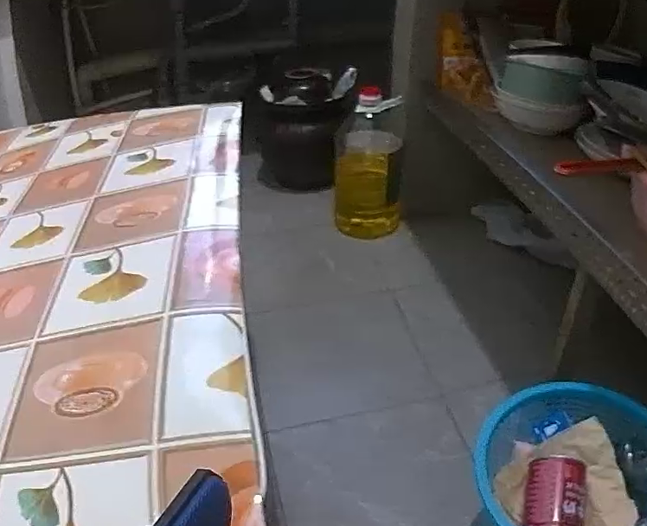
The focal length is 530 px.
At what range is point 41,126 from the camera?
0.680m

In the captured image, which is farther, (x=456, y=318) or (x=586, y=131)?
(x=456, y=318)

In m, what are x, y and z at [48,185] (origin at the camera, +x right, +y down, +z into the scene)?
(-0.297, -0.089, 0.513)

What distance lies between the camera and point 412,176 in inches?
48.96

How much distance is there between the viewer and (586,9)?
3.356 feet

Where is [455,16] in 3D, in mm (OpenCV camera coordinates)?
(250, -529, 1017)

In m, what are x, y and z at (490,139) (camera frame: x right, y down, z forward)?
(0.270, -0.211, 0.841)

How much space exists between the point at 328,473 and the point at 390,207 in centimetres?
69.2

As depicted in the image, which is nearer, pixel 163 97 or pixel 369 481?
pixel 369 481

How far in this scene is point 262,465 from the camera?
9.07 inches

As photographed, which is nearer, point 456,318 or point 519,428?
point 519,428

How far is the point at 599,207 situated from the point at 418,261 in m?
0.568

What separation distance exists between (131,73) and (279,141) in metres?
0.686

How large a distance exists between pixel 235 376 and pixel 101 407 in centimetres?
7.7

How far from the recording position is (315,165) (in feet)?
4.670

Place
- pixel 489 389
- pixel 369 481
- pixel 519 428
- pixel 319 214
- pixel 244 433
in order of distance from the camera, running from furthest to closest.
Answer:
pixel 319 214 > pixel 489 389 > pixel 369 481 > pixel 519 428 > pixel 244 433

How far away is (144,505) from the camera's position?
21.2 centimetres

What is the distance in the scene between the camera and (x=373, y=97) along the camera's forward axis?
3.673 ft

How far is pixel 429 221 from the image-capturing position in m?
1.314

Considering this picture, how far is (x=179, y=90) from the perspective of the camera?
158.1 cm

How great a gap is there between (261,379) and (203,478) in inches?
32.70

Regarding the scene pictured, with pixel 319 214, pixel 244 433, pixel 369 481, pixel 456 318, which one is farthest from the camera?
pixel 319 214

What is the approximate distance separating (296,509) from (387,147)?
796 mm
